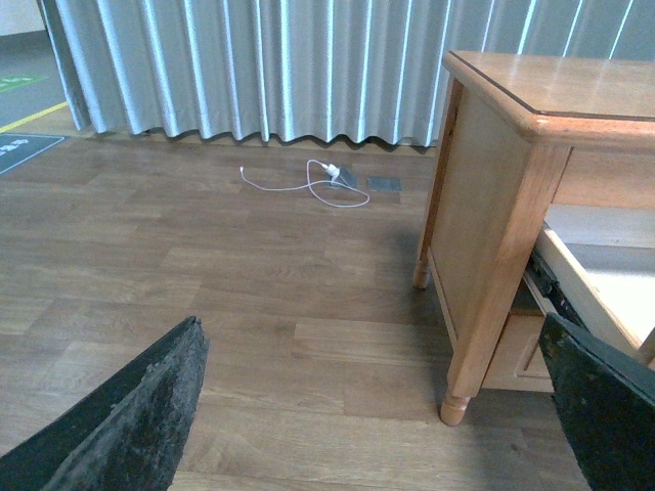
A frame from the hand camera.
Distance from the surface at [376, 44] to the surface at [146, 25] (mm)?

858 millimeters

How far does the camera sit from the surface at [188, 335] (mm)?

89 millimeters

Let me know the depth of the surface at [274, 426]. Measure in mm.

666 millimeters

